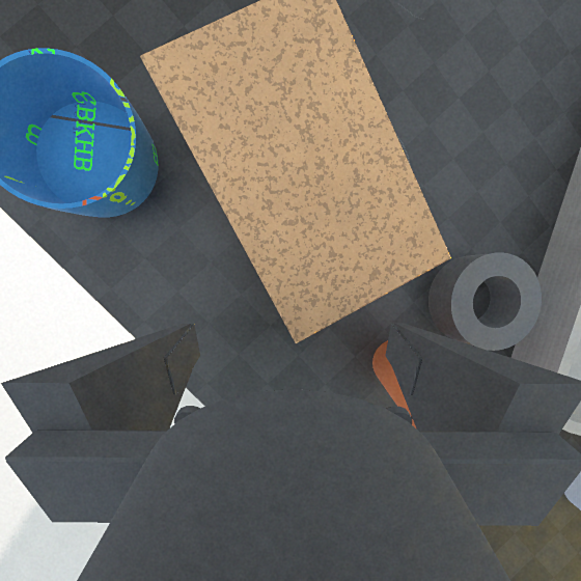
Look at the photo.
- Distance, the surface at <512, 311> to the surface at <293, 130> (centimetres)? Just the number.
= 16.7
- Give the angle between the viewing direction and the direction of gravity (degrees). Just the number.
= 6
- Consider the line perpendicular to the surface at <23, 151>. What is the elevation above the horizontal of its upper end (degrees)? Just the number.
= 8
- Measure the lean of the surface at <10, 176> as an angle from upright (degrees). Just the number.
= 4
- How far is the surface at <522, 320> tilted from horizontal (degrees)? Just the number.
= 0
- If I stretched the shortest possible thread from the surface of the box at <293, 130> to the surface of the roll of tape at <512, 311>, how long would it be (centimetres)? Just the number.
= 2.6
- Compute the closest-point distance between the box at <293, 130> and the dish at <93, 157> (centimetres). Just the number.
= 1.6
